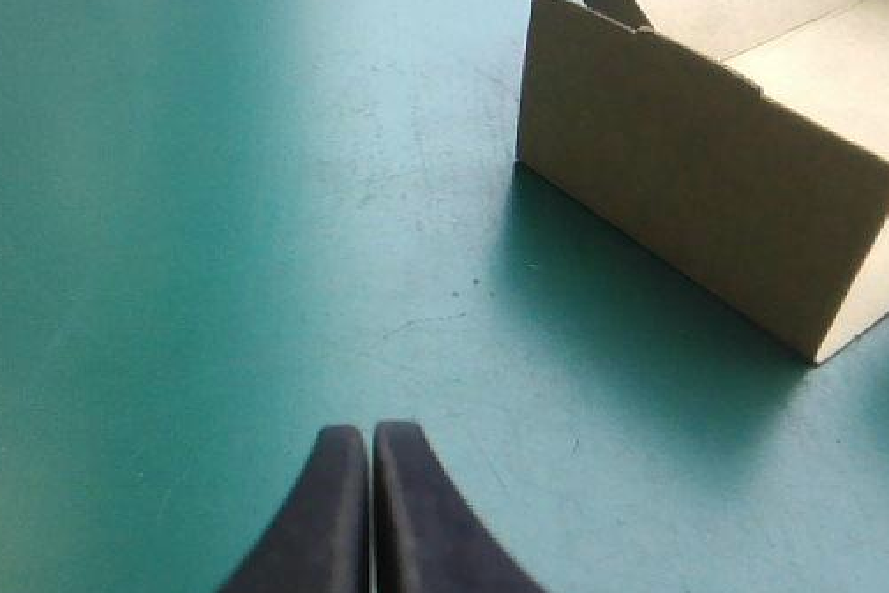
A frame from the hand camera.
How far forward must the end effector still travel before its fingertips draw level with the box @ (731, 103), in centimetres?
23.5 cm
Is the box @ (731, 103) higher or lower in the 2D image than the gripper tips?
higher
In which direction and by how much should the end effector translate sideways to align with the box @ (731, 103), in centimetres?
14.3 cm to the right
